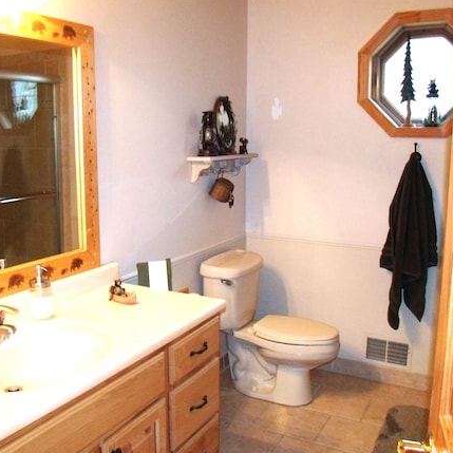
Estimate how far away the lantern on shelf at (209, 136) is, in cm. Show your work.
Edge pixels: (208, 110), (208, 156)
Actual span ≈ 24.1 cm
Apparent span = 156 − 110 = 46 px
Focal length ≈ 560 px
Distance = focal length × actual span ÷ apparent span = 560 × 24.1 ÷ 46 = 293.4 cm
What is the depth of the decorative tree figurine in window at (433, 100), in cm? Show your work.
Edge pixels: (433, 78), (431, 126)
Actual span ≈ 26.3 cm
Apparent span = √((433 − 431)² + (126 − 78)²) = 48 px
Distance = focal length × actual span ÷ apparent span = 560 × 26.3 ÷ 48 = 306.8 cm
